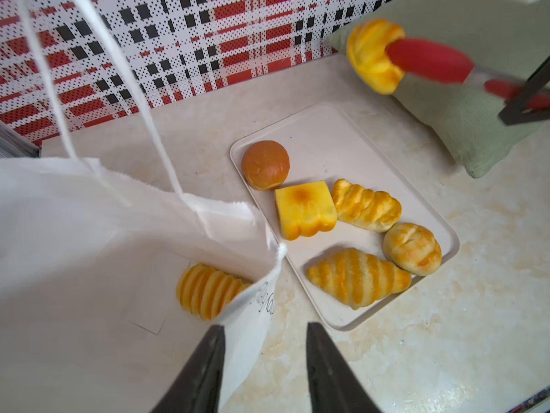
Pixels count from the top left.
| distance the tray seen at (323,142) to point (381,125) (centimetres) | 14 |
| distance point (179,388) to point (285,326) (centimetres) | 32 |
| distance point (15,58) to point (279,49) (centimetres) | 54 |
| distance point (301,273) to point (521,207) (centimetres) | 42 |
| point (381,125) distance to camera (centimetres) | 52 |
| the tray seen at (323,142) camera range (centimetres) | 50 |
